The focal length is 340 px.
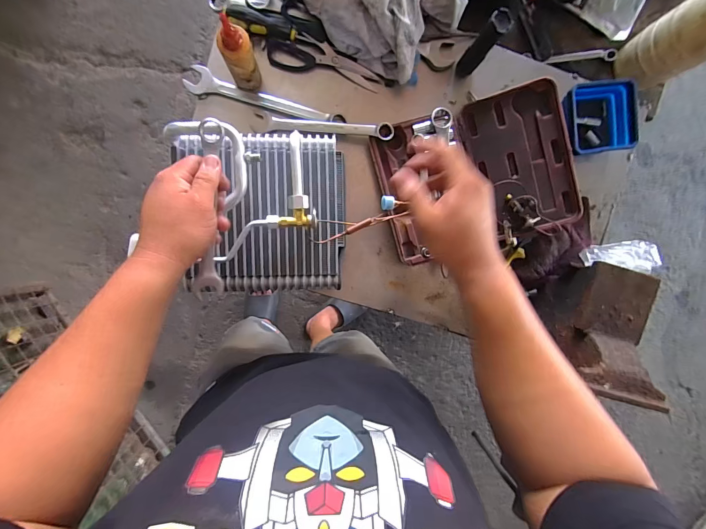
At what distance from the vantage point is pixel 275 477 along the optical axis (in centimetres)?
24.4

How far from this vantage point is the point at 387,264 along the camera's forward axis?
601 millimetres

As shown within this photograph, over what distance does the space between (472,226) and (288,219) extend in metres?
0.243

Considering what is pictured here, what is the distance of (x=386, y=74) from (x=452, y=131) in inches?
5.78

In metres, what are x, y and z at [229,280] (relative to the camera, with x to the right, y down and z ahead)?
(-0.179, 0.023, 0.488)

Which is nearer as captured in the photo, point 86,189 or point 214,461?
point 214,461

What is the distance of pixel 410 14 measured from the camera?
1.634 ft

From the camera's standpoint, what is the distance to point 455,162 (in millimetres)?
342

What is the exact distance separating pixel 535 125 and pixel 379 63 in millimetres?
276

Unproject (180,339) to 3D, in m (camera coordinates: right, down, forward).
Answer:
(-0.674, 0.293, 1.318)

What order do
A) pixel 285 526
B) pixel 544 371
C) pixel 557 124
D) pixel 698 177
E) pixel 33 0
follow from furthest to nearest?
pixel 698 177 > pixel 33 0 > pixel 557 124 > pixel 544 371 > pixel 285 526

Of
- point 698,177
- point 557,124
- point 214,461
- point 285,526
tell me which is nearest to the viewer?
point 285,526

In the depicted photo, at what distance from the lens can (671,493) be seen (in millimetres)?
1467

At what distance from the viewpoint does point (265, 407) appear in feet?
1.074

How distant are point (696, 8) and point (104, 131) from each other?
163.4cm

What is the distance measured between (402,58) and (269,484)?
564 millimetres

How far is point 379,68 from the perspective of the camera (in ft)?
1.843

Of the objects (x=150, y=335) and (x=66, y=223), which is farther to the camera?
(x=66, y=223)

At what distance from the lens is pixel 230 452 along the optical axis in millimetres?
261

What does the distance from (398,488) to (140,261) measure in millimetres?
294

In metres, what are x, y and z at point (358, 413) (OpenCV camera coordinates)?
(0.005, 0.139, 0.313)

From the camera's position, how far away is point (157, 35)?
126.3 cm

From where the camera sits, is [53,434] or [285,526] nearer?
[285,526]
